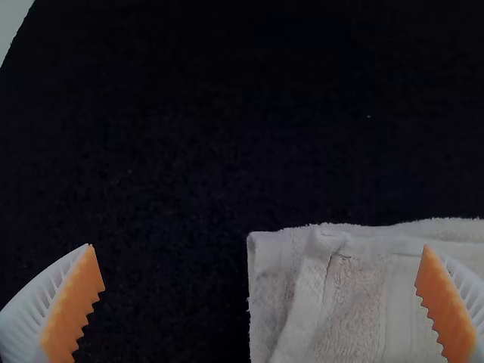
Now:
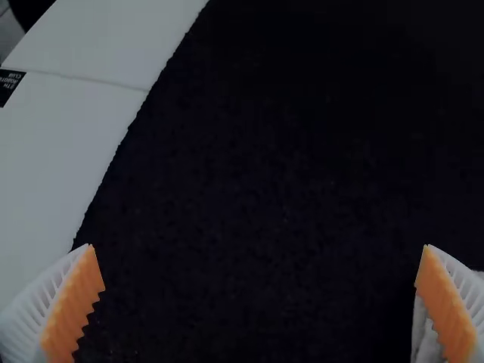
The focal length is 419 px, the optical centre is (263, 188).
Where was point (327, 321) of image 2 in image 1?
[149, 323]
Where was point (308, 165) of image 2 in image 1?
[105, 161]
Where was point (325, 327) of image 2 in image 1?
[150, 330]
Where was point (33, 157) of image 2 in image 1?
out of view
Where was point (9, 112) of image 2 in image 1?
out of view
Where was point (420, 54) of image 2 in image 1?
[231, 0]
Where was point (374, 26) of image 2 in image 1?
out of view
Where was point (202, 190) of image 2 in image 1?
[16, 220]
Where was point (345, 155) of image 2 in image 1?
[142, 137]
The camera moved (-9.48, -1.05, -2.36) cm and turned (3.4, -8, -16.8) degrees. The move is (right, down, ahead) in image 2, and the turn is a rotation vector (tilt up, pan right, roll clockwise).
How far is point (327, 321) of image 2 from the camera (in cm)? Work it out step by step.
In image 1: (149, 323)
Lens distortion: too large to triangulate
Estimated depth: about 24.6 cm
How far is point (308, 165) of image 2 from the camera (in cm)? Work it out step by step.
In image 1: (105, 161)
Lens distortion: too large to triangulate
Estimated depth: about 30.1 cm
